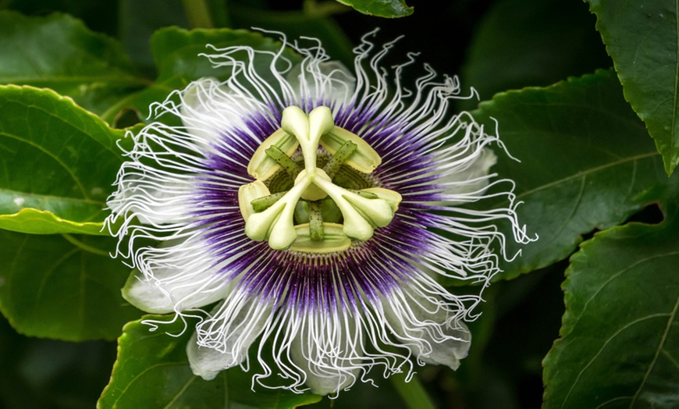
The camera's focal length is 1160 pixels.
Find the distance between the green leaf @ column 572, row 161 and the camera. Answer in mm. roughly 207 mm
